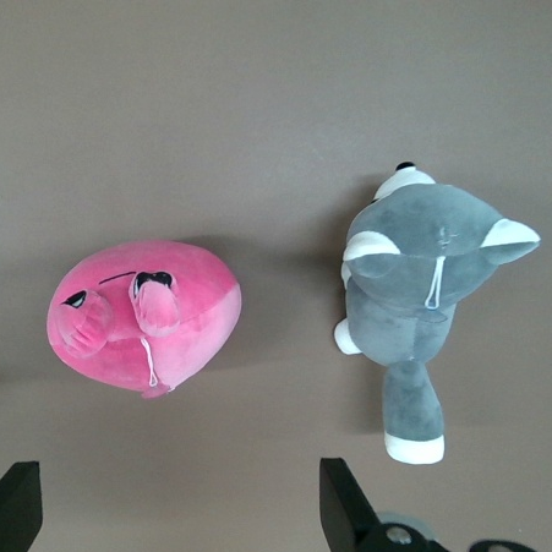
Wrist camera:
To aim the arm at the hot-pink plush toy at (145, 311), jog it 0.037m left and 0.026m up.
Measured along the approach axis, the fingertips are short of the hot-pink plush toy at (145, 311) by 0.192m.
